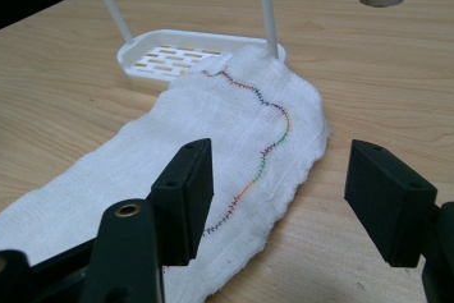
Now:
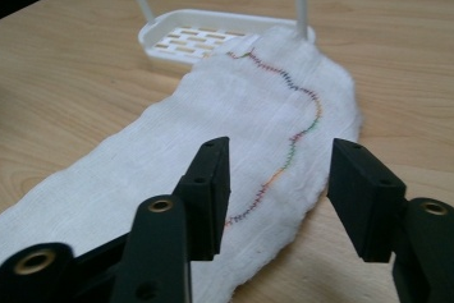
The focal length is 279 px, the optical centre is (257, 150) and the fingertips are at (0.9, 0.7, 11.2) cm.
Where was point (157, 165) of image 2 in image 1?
[133, 181]
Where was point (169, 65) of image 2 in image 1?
[147, 84]
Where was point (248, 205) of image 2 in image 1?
[221, 216]
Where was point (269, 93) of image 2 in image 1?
[241, 109]
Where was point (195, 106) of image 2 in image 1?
[171, 123]
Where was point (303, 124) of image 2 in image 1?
[273, 138]
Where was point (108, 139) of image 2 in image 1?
[85, 157]
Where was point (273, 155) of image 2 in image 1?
[244, 168]
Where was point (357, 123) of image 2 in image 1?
[324, 135]
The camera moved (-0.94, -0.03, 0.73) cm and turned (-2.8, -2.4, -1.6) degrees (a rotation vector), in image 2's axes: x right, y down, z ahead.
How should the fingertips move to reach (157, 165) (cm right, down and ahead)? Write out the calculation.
Same point in image 1: (133, 181)
Lens distortion: small, but the shift is too small to rely on once the turn is undone
Depth ≈ 16.6 cm
Right of the camera = (x − centre x) × depth ÷ focal length = (157 − 257) × 16.6 ÷ 279 = -5.9 cm
Down from the camera = (y − centre y) × depth ÷ focal length = (165 − 150) × 16.6 ÷ 279 = 0.9 cm
Offset = (right, down, depth) − fingertips = (-5.9, 0.9, 16.6) − (0.9, 0.7, 11.2) = (-6.8, 0.2, 5.4) cm
Would closing now pinch that exact spot? no
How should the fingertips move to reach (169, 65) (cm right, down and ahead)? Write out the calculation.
Same point in image 1: (147, 84)
Lens distortion: small
With the camera's turn undone = (147, 84) rotated by (2.8, 2.4, 1.6) degrees = (161, 68)
Shift in x = 161 − 169 = -8 px, too small to triangulate
Depth ≈ 24.9 cm
Right of the camera = (x − centre x) × depth ÷ focal length = (169 − 257) × 24.9 ÷ 279 = -7.9 cm
Down from the camera = (y − centre y) × depth ÷ focal length = (65 − 150) × 24.9 ÷ 279 = -7.6 cm
Offset = (right, down, depth) − fingertips = (-7.9, -7.6, 24.9) − (0.9, 0.7, 11.2) = (-8.8, -8.3, 13.7) cm
Would closing now pinch that exact spot? no
